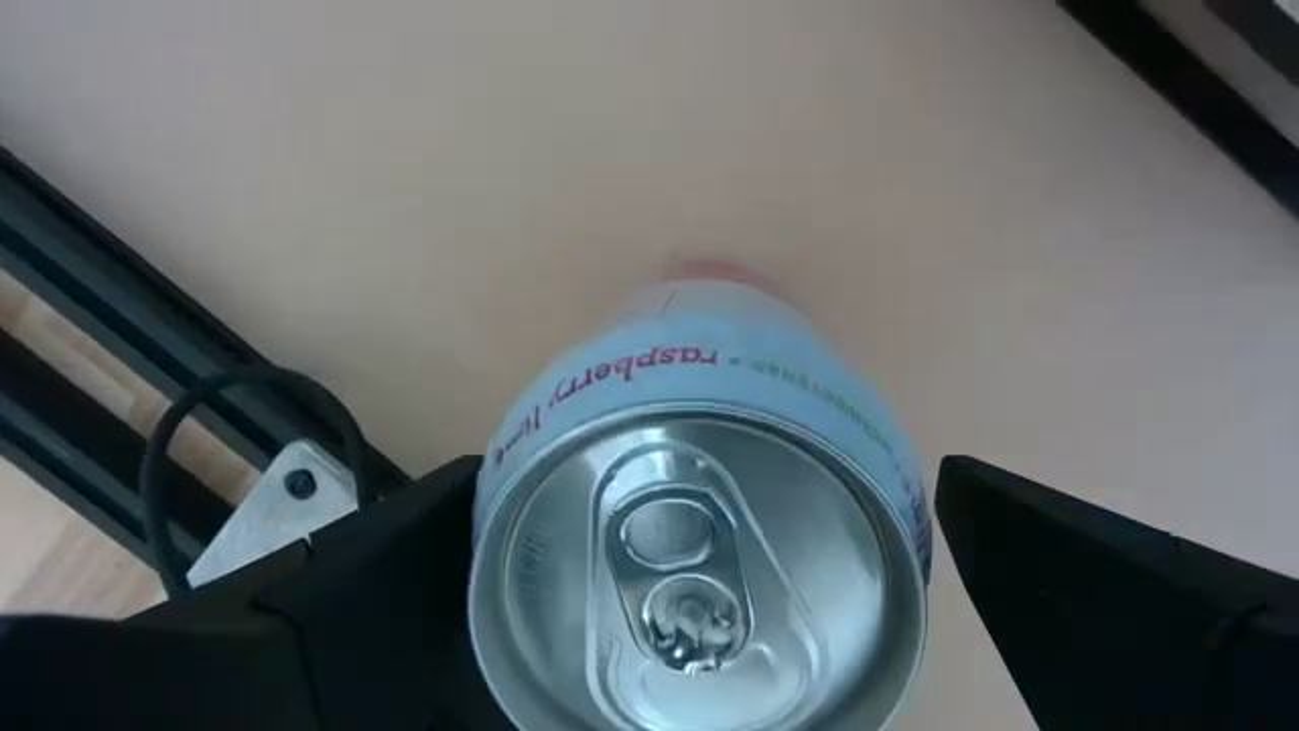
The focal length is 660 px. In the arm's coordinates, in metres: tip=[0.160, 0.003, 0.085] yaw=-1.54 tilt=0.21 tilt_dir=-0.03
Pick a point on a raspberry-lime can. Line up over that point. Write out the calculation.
Raspberry-lime can: pixel (701, 579)
Where the gripper would land: (717, 486)
Error right in the picture ≈ -0.005 m
Error up in the picture ≈ -0.004 m
Picture right, in the arm's axes = (cos(yaw), sin(yaw)) = (cos(-1.54), sin(-1.54)) = (0.031, -1.000)
Picture up, in the arm's axes = (-sin(yaw), cos(yaw)) = (1.000, 0.031)
Move = error right × picture right + error up × picture up = -0.005 × (0.031, -1.000) + (-0.004) × (1.000, 0.031) = (-0.004, 0.005) m
Goal = tip + move = (0.160, 0.003) + (-0.004, 0.005) = (0.156, 0.008) m
Distance to move = √((-0.004)² + 0.005²) = 0.006 m
Already lined up (within 0.02 m)? 0.006 < 0.02, so yes
